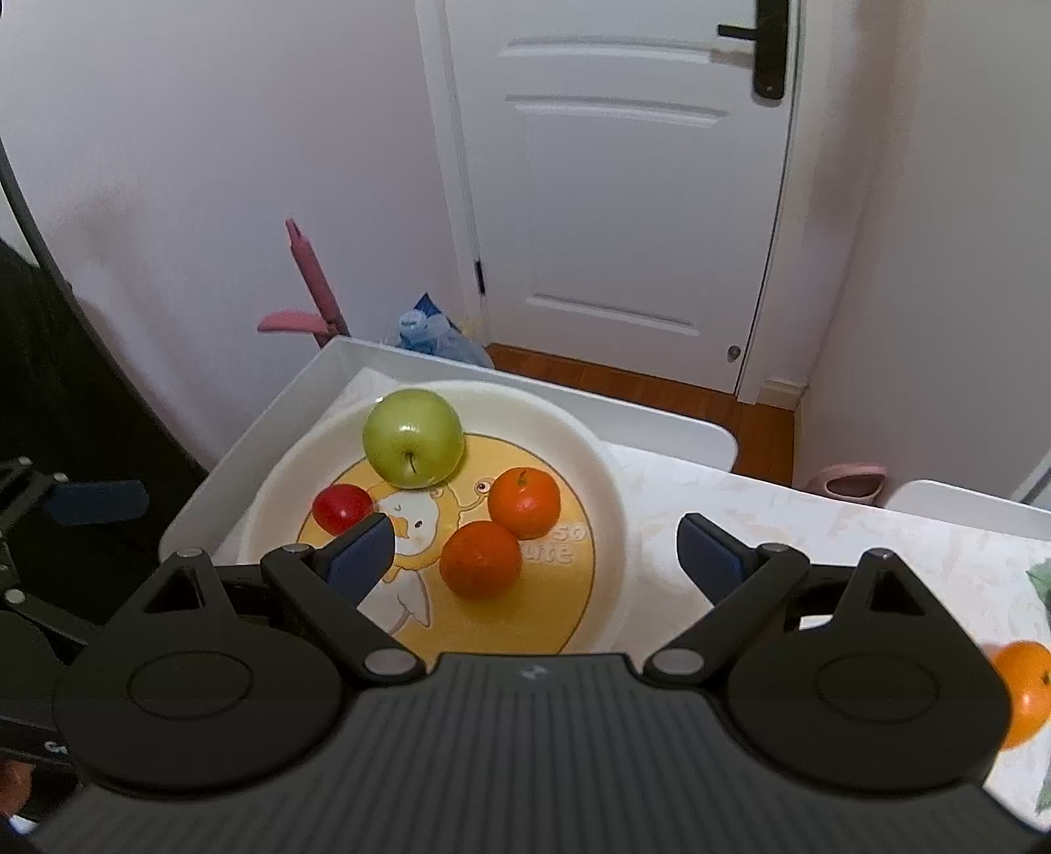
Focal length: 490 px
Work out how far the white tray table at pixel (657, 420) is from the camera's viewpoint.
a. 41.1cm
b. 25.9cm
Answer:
b
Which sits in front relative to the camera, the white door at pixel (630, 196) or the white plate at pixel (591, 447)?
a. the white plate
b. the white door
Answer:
a
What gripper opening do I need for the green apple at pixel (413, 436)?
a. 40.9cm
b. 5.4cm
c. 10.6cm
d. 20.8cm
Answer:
b
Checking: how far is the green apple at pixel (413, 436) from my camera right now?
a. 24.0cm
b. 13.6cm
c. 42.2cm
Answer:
a
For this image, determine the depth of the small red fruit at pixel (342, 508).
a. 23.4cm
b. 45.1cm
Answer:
a
